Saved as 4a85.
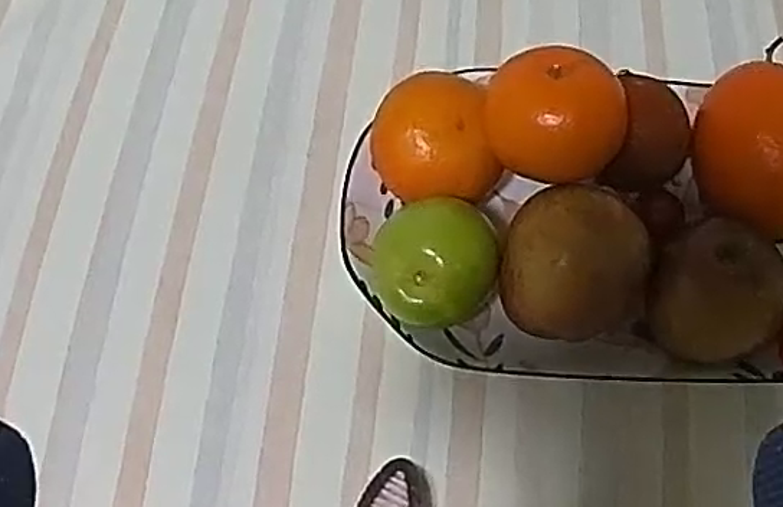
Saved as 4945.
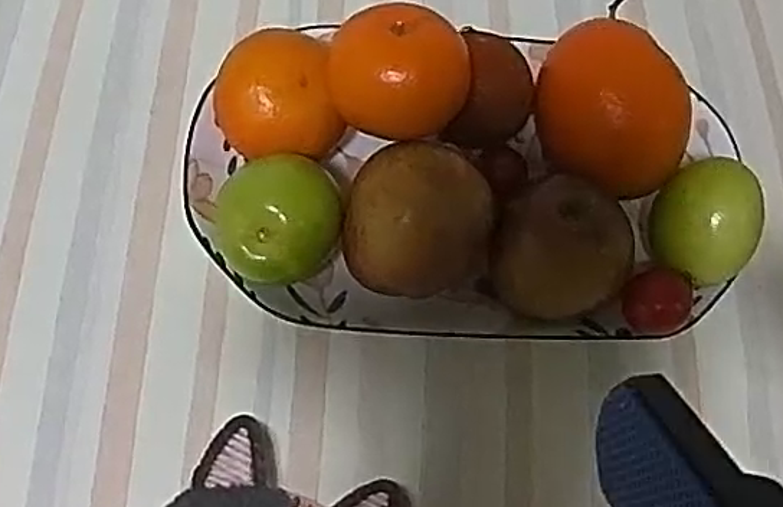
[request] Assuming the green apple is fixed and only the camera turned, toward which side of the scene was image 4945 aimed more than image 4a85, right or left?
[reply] right
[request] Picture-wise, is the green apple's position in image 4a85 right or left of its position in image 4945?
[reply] right
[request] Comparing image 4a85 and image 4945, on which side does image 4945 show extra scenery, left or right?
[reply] right
